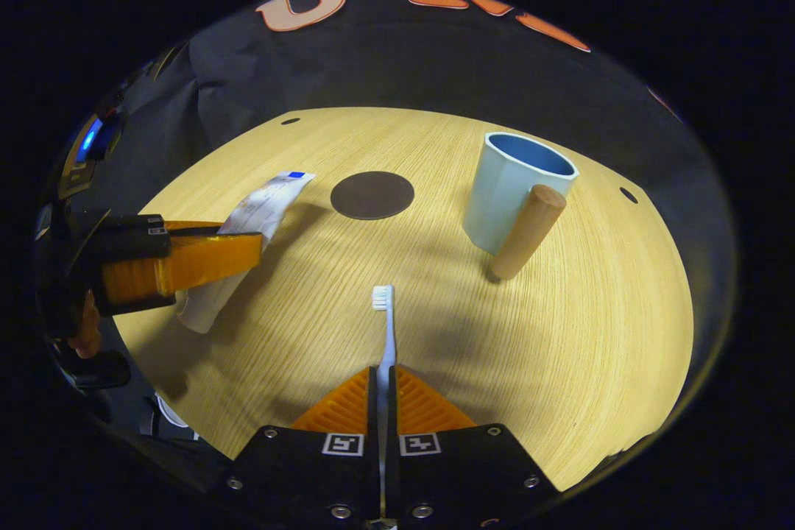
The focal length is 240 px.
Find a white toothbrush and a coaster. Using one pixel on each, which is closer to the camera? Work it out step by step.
White toothbrush: pixel (391, 346), depth ≈ 14.9 cm
Coaster: pixel (372, 195), depth ≈ 24.4 cm
Comparison: 14.9 < 24.4
Answer: white toothbrush
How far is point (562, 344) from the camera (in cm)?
14.2
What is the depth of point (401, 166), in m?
0.279
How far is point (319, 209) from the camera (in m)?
0.239
